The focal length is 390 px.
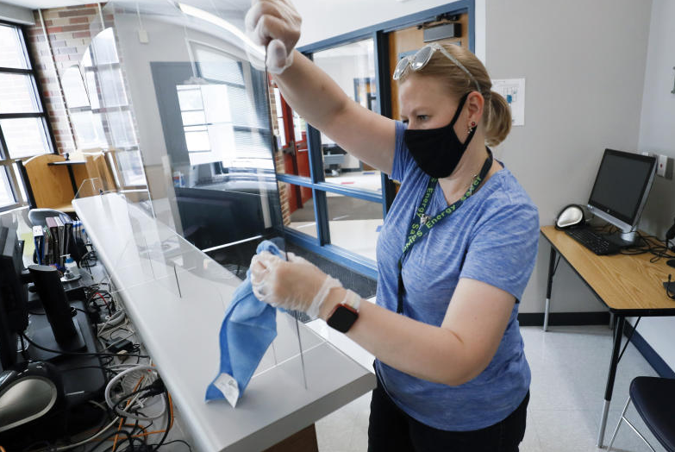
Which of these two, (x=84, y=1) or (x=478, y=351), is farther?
(x=84, y=1)

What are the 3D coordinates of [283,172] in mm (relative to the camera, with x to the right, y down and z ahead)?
(-577, -567, 4080)

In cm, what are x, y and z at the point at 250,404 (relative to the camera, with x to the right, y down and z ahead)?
(-15, 30, 66)

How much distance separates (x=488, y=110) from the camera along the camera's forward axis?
857mm

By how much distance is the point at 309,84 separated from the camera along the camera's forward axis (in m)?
0.92

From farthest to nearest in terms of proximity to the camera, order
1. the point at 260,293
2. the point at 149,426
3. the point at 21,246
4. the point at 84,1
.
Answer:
the point at 84,1 → the point at 21,246 → the point at 149,426 → the point at 260,293

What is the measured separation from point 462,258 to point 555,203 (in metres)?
2.05

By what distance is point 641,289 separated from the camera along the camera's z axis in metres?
1.65

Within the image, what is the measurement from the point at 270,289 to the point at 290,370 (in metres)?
0.24

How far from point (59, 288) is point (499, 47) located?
2.39 meters

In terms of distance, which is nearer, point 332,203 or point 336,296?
point 336,296

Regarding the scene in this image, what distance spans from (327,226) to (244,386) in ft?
11.4

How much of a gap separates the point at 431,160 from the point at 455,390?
50cm

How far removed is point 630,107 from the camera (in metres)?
2.20

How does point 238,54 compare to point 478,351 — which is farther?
point 238,54

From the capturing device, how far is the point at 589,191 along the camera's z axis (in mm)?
2382

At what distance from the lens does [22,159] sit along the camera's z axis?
4413mm

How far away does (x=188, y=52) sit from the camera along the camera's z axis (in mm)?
745

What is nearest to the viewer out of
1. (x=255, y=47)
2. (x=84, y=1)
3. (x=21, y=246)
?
(x=255, y=47)

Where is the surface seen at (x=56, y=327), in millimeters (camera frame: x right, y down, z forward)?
(-899, 322, 1241)

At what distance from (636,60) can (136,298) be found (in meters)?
2.69

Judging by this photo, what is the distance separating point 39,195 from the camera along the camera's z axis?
13.4ft

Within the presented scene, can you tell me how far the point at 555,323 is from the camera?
8.64 ft
